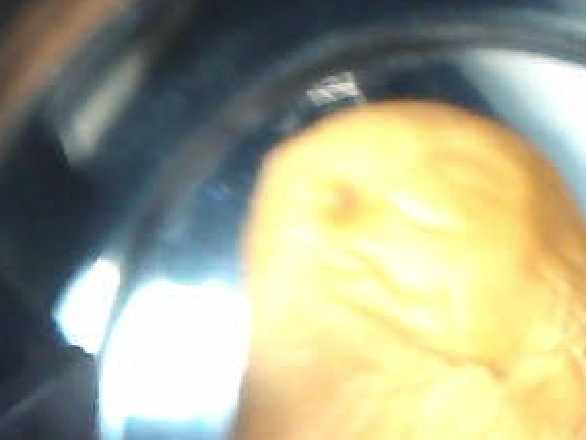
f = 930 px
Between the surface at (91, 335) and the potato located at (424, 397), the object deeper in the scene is the surface at (91, 335).
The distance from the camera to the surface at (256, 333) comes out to 0.111 meters.
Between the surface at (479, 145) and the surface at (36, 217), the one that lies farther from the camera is the surface at (36, 217).
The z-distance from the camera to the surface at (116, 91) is 0.159 meters.
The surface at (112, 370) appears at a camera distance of 0.172 meters.
